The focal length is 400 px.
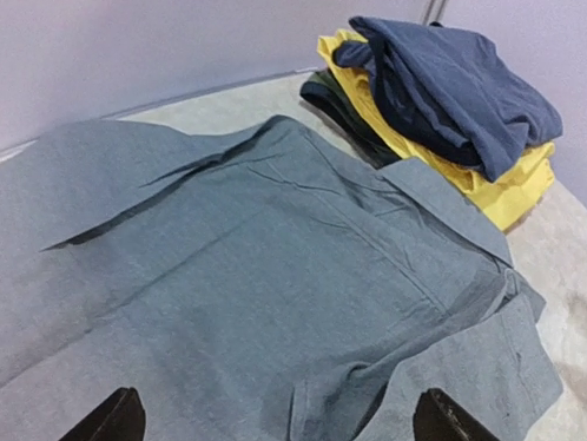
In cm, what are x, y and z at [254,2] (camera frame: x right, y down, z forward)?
(-4.8, -27.1, 44.9)

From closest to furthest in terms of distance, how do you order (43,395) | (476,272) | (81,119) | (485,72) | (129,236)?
(43,395) → (129,236) → (476,272) → (81,119) → (485,72)

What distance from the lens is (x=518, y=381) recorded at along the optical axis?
0.972 ft

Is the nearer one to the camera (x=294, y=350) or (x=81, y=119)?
(x=294, y=350)

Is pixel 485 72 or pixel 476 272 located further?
pixel 485 72

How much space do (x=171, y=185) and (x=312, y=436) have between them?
9.98 inches

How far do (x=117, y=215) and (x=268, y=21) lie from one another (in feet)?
1.070

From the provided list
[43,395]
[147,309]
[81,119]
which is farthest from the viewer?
[81,119]

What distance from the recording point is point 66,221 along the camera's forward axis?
1.064 feet

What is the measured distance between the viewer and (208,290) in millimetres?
311

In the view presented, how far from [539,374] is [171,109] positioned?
0.490 m

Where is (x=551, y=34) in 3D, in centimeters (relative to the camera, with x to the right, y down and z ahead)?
(42.2, -29.6, 51.1)

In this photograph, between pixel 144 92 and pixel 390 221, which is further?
pixel 144 92

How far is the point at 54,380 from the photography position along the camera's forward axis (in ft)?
0.776

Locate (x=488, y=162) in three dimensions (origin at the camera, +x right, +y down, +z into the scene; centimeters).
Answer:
(18.2, -5.3, 34.2)

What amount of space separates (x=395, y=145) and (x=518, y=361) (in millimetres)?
247

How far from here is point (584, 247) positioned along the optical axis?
1.479ft

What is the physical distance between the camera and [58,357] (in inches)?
9.71

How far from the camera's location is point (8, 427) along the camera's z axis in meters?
0.206

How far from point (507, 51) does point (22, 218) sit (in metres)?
0.745

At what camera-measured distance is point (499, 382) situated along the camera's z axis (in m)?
0.294

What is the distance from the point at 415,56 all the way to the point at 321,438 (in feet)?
1.175

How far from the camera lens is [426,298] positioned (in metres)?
0.338
